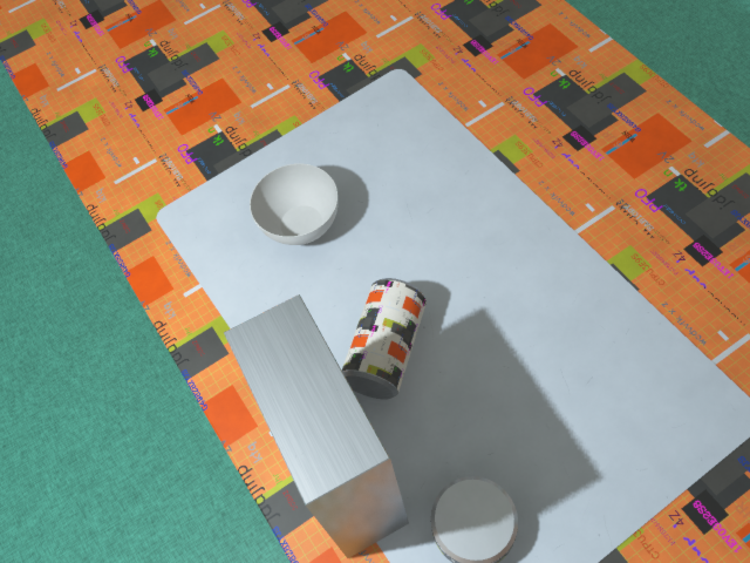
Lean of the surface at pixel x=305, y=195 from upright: 41 degrees
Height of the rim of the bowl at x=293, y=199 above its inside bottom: 0.052 m
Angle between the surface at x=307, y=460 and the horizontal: 0 degrees
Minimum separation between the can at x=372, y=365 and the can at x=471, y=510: 0.110 m
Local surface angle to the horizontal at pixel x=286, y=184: 64 degrees
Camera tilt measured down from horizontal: 60 degrees
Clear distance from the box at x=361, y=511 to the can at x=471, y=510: 0.023 m
